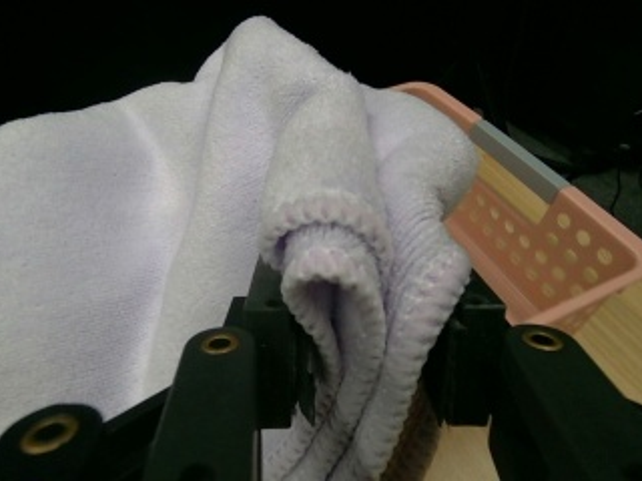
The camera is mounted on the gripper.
need distance pixel (3,315) to pixel (622,171)
(a) 65 inches (b) 35 inches (c) 121 inches (d) 225 inches
Answer:
a
Camera-to-pixel (450,299) range?
(a) 1 inch (b) 2 inches (c) 3 inches (d) 4 inches
Answer:
c
how far away is pixel (187,147) from the camera in this shot
(a) 3 inches (b) 6 inches (c) 9 inches (d) 4 inches
Answer:
b
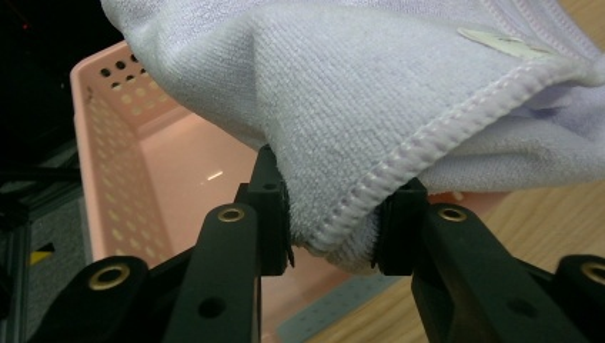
need distance pixel (60,250) to pixel (348,136)
(a) 52 inches (b) 33 inches
Answer:
a
Camera-to-pixel (278,267) range?
(a) 3 inches (b) 1 inch
Answer:
a
how far away is pixel (40,106) from the camera in this shot
(a) 47 inches (b) 25 inches (c) 91 inches
Answer:
a
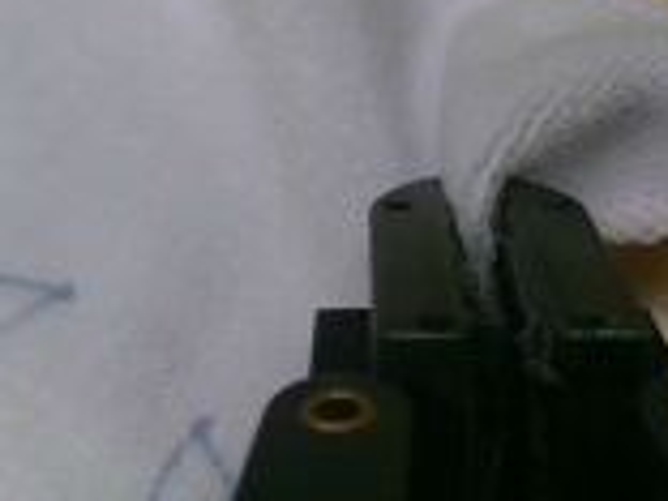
need distance pixel (601,306) to pixel (83,2)
(a) 10 inches (b) 4 inches (c) 6 inches (d) 2 inches
Answer:
b
Camera-to-pixel (550,293) range?
(a) 3 inches (b) 1 inch
Answer:
a
how far away is pixel (571,241) from the camera in this shot
(a) 3 inches (b) 15 inches (c) 7 inches (d) 2 inches
Answer:
a
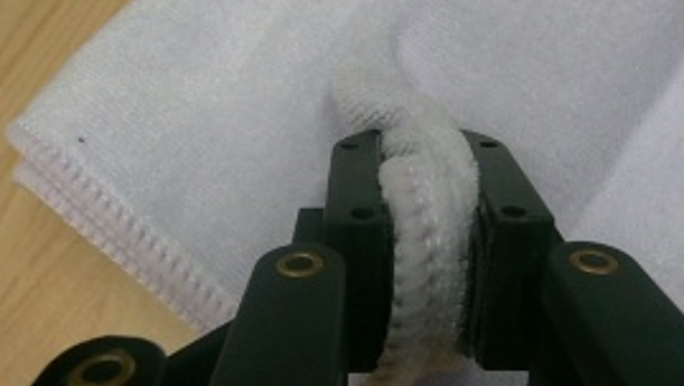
need distance pixel (278,143) to pixel (85,11)
(a) 1 inch (b) 3 inches (c) 2 inches
Answer:
b
Camera-to-pixel (278,143) range?
(a) 5 inches (b) 11 inches (c) 2 inches
Answer:
a
how far away is pixel (408,64) from the camera in this shot
(a) 9 inches (b) 5 inches
Answer:
b
